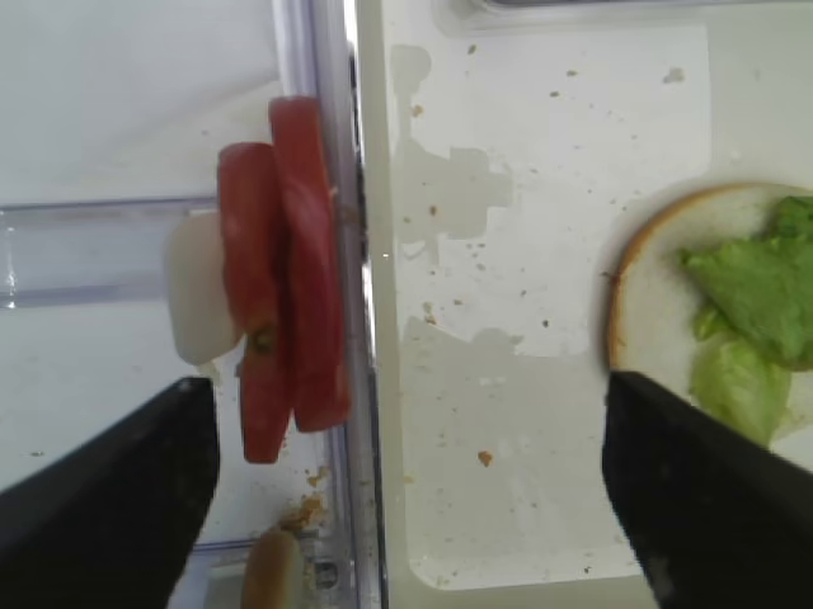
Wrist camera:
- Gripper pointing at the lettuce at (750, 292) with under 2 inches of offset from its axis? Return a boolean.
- False
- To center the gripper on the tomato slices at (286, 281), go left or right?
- Left.
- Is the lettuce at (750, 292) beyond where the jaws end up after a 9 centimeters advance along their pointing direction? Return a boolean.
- False
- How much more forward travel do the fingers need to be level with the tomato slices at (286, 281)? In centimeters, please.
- Approx. 4.6 centimeters.
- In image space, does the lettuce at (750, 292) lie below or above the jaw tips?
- Above.
